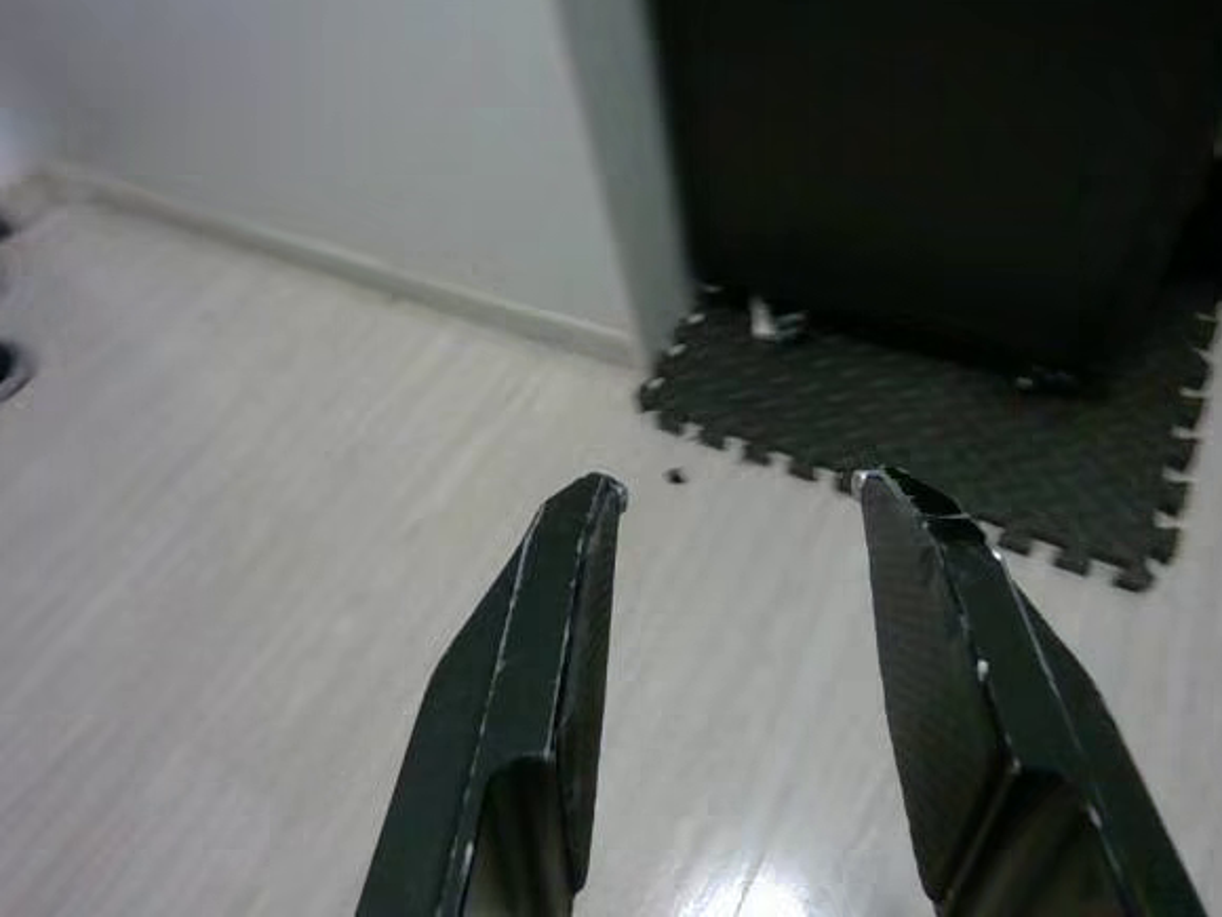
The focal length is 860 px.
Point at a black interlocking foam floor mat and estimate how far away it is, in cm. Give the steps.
Location: (949, 422)
Edges: (667, 352), (1192, 455)
Size in the image = √((1192 − 667)² + (455 − 352)²) = 535 px
True size ≈ 56.9 cm
Depth = focal length × true size ÷ size in the image = 860 × 56.9 ÷ 535 = 91.5 cm
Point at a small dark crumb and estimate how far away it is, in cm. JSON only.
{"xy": [675, 477], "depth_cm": 93.8}
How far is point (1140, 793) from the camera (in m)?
0.065
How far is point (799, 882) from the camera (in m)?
0.708
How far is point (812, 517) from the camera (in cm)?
88.8
